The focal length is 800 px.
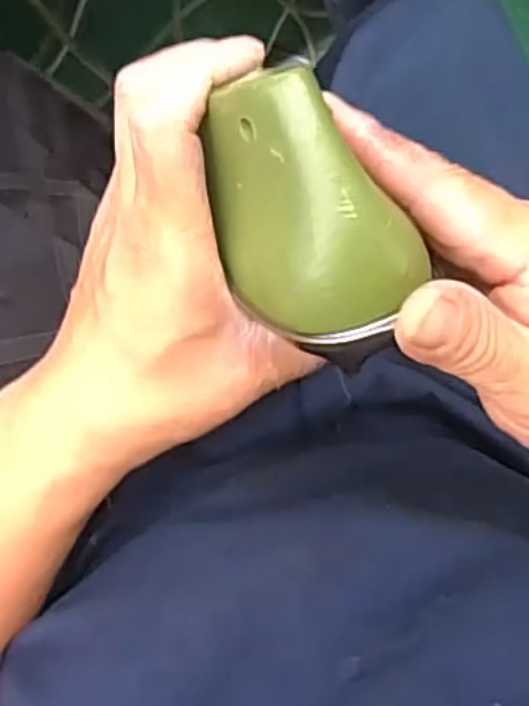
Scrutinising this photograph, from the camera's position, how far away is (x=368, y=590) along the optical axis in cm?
26.8

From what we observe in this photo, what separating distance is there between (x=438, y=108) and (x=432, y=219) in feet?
0.90

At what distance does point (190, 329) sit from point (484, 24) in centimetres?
34.1

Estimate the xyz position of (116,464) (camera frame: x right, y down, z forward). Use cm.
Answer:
(-5.1, 3.8, 28.8)

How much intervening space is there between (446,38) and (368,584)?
353mm

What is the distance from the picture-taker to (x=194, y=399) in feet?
0.92

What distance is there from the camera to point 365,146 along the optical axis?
240mm

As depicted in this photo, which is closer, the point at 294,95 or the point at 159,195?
the point at 294,95

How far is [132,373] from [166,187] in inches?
2.56

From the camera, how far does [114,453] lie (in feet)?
0.94

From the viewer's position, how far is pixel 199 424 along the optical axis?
0.941 ft

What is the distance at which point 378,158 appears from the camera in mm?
240

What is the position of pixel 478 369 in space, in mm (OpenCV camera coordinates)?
(62, 4, 228)

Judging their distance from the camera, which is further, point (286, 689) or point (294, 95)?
point (286, 689)

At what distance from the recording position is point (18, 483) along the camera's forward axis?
289 mm

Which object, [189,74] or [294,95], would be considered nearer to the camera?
[294,95]

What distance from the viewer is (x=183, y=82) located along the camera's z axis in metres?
0.24

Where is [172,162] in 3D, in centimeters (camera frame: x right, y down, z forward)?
(-2.9, -6.1, 24.8)

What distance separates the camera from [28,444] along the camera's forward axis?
29.1cm

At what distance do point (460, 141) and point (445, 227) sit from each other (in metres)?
0.27
